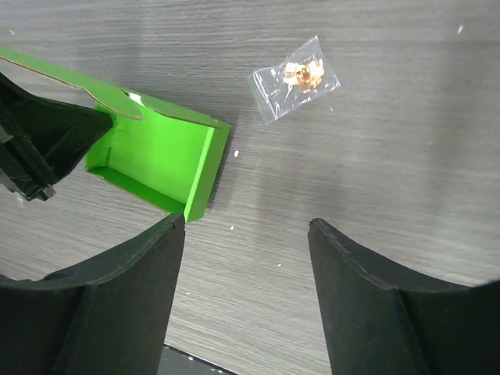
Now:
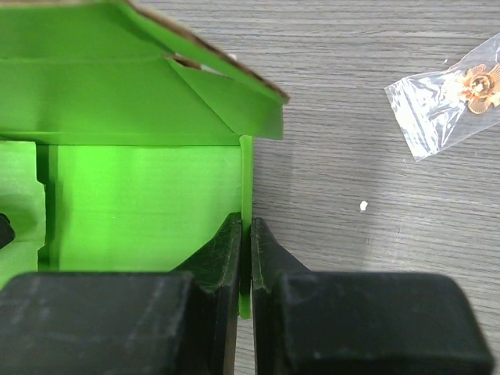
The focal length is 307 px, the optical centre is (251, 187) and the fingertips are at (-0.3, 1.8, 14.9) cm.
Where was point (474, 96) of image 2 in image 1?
[300, 81]
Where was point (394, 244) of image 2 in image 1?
[252, 177]
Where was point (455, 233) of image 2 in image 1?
[286, 170]
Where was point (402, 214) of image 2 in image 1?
[258, 158]
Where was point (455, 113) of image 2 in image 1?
[288, 92]
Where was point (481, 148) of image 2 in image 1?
[305, 116]
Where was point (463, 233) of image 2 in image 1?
[291, 170]
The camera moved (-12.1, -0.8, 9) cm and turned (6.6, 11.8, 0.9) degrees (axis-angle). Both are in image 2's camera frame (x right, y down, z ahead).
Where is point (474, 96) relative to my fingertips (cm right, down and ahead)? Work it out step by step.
In image 1: (300, 81)
Lens distortion: small
With the camera's turn undone = (300, 81) rotated by (-6.6, -11.8, -0.9) degrees = (234, 120)
Shift in x = 234 - 474 = -240 px
Pixels from centre = 234 - 251 = -17 px
Depth = (focal length * move right - pixels from centre * move ahead) / shift = (307 * (-12.1) - (-17) * 9) / (-240) = (-3714.7 - (-153)) / (-240) = -3561.7 / (-240) = 14.8 cm
Right of the camera ~ 10.9 cm
Down from the camera ~ -4.4 cm
Offset = (right, down, depth) - fingertips = (10.9, -4.4, 14.8) - (-0.3, 1.8, 14.9) = (11.2, -6.2, -0.1) cm
Between the fingers? no
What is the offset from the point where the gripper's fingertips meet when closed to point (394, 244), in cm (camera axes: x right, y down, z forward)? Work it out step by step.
In image 1: (252, 177)
Lens distortion: small
With the camera's turn undone = (252, 177) rotated by (-6.6, -11.8, -0.9) degrees = (188, 213)
Shift in x = 188 - 394 = -206 px
Pixels from centre = 188 - 251 = -63 px
Depth = (focal length * move right - pixels from centre * move ahead) / shift = (307 * (-12.1) - (-63) * 9) / (-206) = (-3714.7 - (-567)) / (-206) = -3147.7 / (-206) = 15.3 cm
Right of the camera = (x - centre x) * depth / focal length = (394 - 251) * 15.3 / 307 = 7.1 cm
Down from the camera = (y - centre y) * depth / focal length = (244 - 187) * 15.3 / 307 = 2.8 cm
Offset = (right, down, depth) - fingertips = (7.1, 2.8, 15.3) - (-0.3, 1.8, 14.9) = (7.4, 1.0, 0.4) cm
Between the fingers? no
